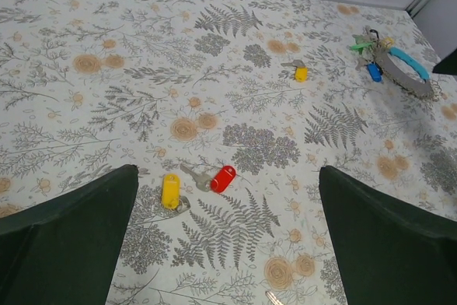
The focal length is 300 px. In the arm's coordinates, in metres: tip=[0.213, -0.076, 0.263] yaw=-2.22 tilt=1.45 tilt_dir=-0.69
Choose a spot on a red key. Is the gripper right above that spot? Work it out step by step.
Red key: pixel (222, 179)
Spot straight below the gripper: (169, 259)
Gap right in the picture ≈ 0.061 m
Gap up in the picture ≈ 0.108 m
Picture right, in the arm's axes = (cos(yaw), sin(yaw)) = (cos(-2.22), sin(-2.22)) = (-0.605, -0.797)
Picture up, in the arm's axes = (-sin(yaw), cos(yaw)) = (0.797, -0.605)
Move = gap right × picture right + gap up × picture up = 0.061 × (-0.605, -0.797) + 0.108 × (0.797, -0.605) = (0.049, -0.114) m
Target = tip + move = (0.213, -0.076) + (0.049, -0.114) = (0.262, -0.190) m
Distance to move = √(0.049² + (-0.114)²) = 0.124 m
Lined up (within 0.02 m)? 0.124 ≥ 0.02, so no
